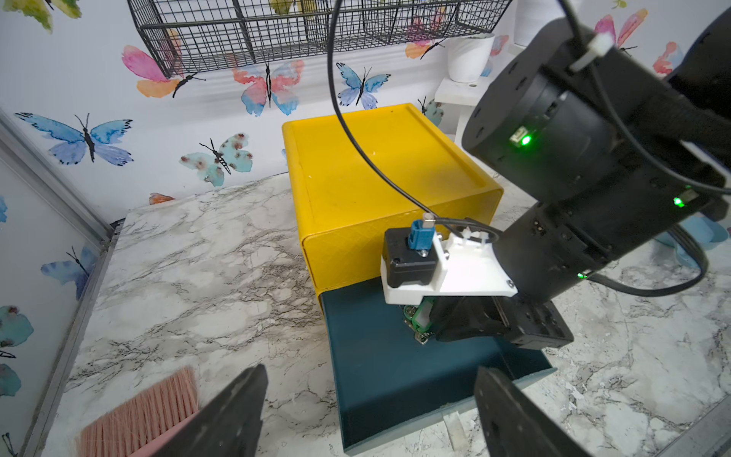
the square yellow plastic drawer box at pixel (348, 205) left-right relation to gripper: Left.
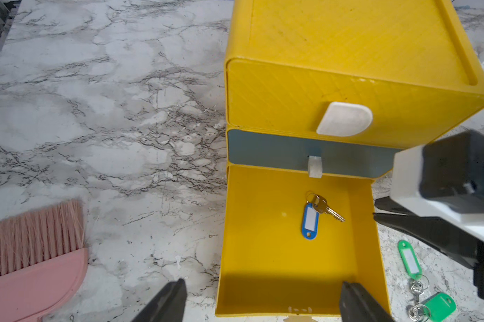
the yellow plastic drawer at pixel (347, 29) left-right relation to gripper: Right.
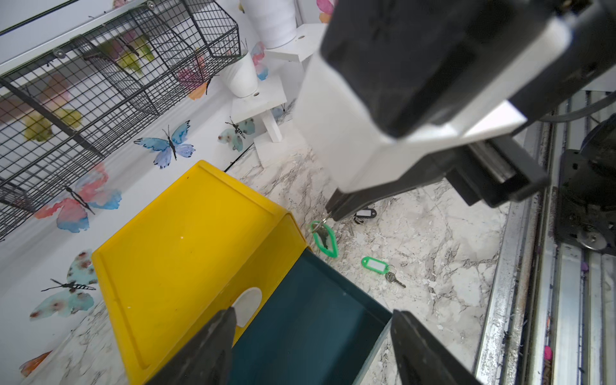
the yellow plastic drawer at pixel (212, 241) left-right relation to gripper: Left.
